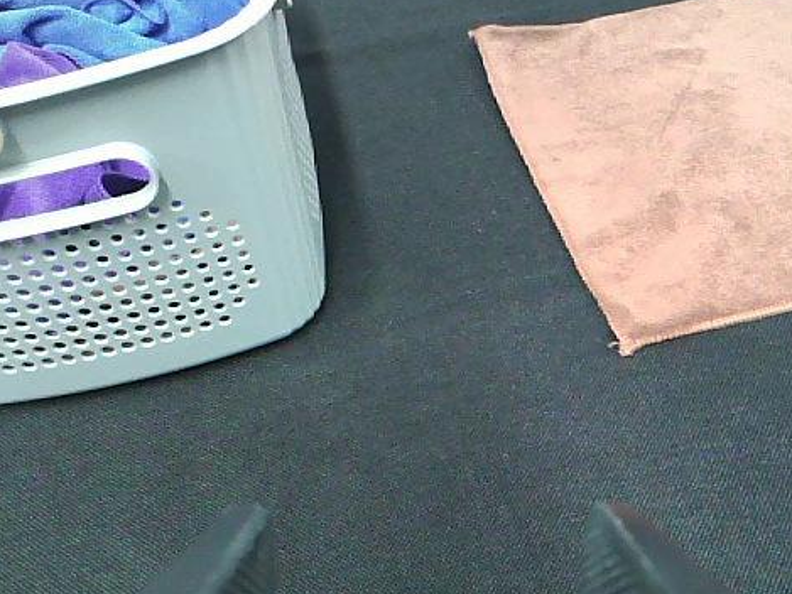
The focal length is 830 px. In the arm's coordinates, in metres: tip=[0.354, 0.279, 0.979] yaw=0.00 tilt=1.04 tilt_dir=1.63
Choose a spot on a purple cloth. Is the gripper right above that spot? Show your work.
Purple cloth: pixel (16, 196)
Where the gripper would land: below the image
Offset right in the image: about -0.192 m
Offset up in the image: about 0.233 m
Image right, in the arm's axes = (cos(yaw), sin(yaw)) = (cos(0.00), sin(0.00)) = (1.000, 0.000)
Image up, in the arm's axes = (-sin(yaw), cos(yaw)) = (0.000, 1.000)
Move = offset right * image right + offset up * image up = -0.192 * (1.000, 0.000) + 0.233 * (0.000, 1.000) = (-0.192, 0.233) m
Goal = tip + move = (0.354, 0.279) + (-0.192, 0.233) = (0.162, 0.512) m
Length of the move = sqrt((-0.192)^2 + 0.233^2) = 0.302 m
Lined up (within 0.02 m)? 0.302 >= 0.02, so no
